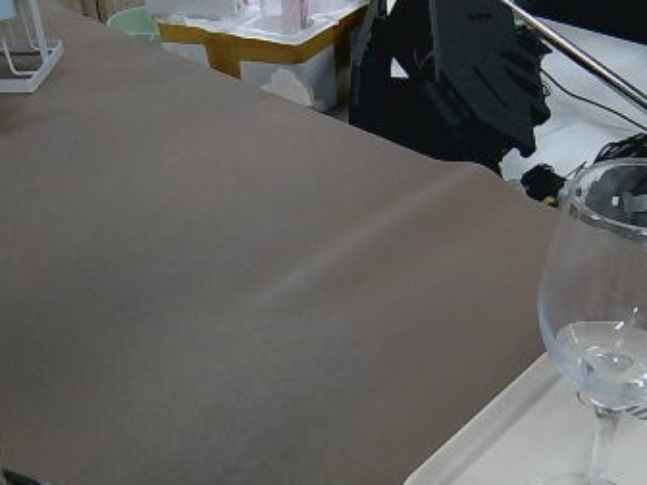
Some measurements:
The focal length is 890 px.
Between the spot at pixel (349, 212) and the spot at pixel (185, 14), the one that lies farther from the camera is the spot at pixel (185, 14).
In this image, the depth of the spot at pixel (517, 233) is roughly 71 cm.
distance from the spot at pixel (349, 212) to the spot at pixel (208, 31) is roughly 49 cm
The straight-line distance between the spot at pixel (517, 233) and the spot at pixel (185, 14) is 63 cm.
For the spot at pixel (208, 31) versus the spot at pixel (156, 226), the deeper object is the spot at pixel (208, 31).
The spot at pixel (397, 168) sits 82 cm from the camera.
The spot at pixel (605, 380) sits 37 cm from the camera.
